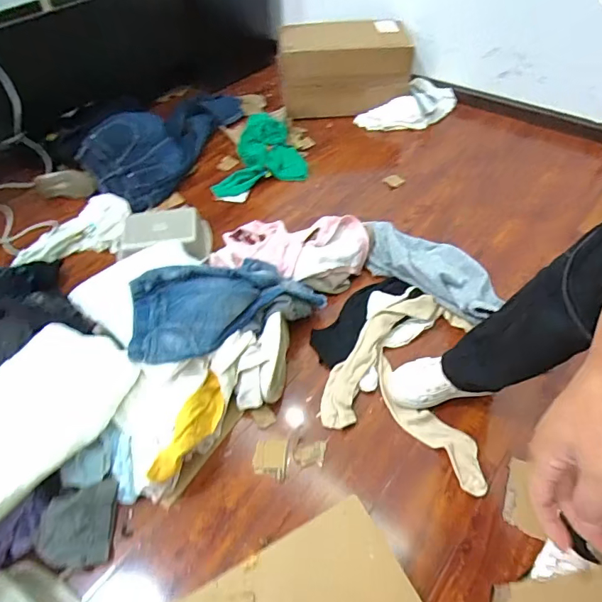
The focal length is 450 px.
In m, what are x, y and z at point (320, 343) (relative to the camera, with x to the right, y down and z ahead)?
(0.045, 0.100, 1.035)

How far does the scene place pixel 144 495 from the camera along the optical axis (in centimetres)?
84.9

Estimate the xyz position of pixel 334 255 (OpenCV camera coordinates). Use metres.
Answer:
(0.087, -0.120, 1.170)

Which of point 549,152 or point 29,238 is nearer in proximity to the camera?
point 29,238

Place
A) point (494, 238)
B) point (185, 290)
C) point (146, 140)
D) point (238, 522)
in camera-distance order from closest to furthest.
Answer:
point (238, 522) → point (185, 290) → point (494, 238) → point (146, 140)

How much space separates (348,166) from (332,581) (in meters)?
1.309

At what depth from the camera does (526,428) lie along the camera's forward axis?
0.913 m

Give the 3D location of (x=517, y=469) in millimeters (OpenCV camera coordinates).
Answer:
(419, 327, 865)

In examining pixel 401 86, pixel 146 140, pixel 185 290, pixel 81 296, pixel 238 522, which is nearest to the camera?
pixel 238 522

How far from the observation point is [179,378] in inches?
36.04

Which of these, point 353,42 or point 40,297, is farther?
point 353,42

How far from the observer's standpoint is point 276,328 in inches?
39.77

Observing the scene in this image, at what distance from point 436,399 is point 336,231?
0.509 m

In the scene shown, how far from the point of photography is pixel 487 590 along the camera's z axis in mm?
730

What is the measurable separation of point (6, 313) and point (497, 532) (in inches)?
43.35

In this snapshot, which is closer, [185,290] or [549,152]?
[185,290]

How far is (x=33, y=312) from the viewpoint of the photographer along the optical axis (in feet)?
3.404

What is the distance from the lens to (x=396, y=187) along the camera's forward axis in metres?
1.491

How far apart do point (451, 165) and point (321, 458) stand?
1143 mm

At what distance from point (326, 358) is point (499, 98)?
1.411 meters

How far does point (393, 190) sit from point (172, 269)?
814 mm

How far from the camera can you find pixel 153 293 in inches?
39.39

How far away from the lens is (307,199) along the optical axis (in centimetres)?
147.5
